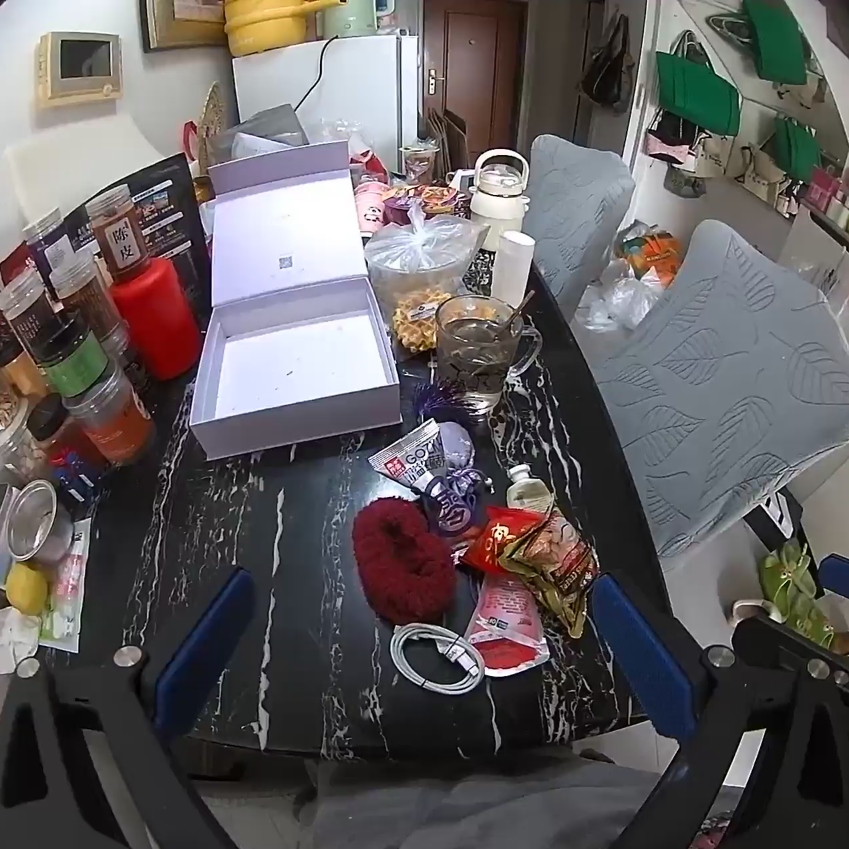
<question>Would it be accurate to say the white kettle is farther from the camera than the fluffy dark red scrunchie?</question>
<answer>Yes.</answer>
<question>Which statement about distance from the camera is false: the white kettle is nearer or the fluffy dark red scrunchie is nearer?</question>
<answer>The white kettle is nearer.</answer>
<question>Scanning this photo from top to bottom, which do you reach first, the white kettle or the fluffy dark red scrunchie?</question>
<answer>The white kettle.</answer>
